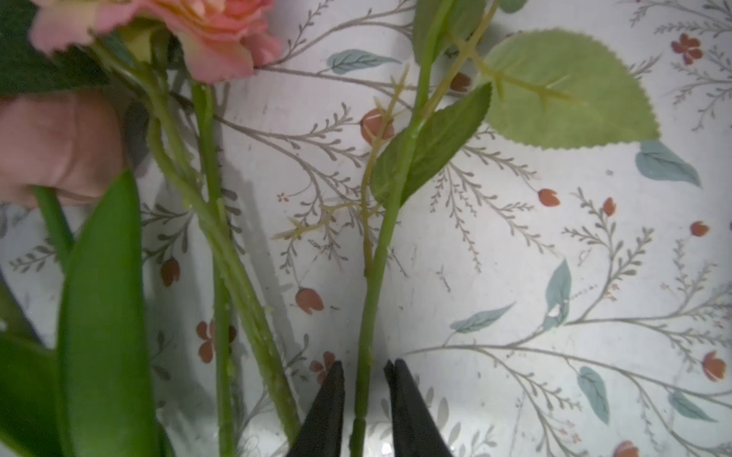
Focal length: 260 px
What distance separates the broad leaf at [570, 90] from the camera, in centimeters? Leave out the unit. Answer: 8
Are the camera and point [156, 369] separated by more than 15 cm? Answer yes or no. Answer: No
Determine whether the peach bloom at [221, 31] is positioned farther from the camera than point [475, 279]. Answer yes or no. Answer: No
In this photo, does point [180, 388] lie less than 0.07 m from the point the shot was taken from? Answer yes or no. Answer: No
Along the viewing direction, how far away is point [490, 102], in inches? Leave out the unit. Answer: 3
